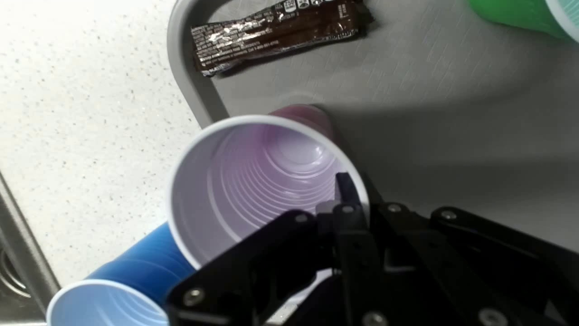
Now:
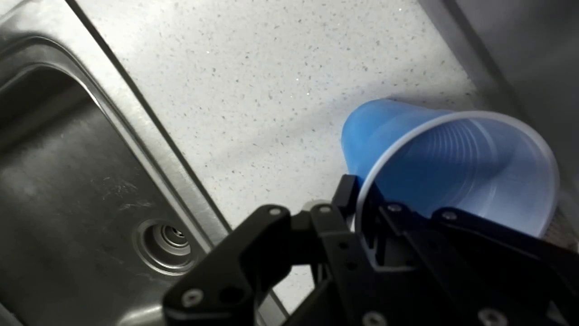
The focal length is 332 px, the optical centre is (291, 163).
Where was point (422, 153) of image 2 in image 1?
hidden
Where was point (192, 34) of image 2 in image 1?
[37, 119]
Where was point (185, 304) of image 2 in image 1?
on the gripper
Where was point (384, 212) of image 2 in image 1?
on the gripper
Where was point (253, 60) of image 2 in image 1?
[88, 155]
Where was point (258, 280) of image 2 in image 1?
on the gripper
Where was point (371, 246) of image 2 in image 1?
on the gripper
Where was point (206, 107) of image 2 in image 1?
[42, 179]
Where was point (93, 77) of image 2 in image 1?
out of view
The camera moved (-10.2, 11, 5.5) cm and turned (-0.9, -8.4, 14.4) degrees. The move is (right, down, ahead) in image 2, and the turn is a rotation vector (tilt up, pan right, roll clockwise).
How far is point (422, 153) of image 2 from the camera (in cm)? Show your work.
Match in image 1: hidden, so can't triangulate
Estimated depth: about 21.8 cm
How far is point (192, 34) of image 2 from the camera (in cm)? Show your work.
Match in image 1: (37, 119)
Lens distortion: small
Without the rotation = (37, 119) rotated by (0.9, 8.4, -14.4) degrees = (103, 171)
Disparity in y = 171 - 34 = 137 px
Pixels from centre = 171 - 163 = 8 px
Depth = (focal length * move down - pixels from centre * move ahead) / disparity = (332 * 11 - 8 * 5.5) / 137 = (3652 - 44) / 137 = 3608 / 137 = 26.3 cm
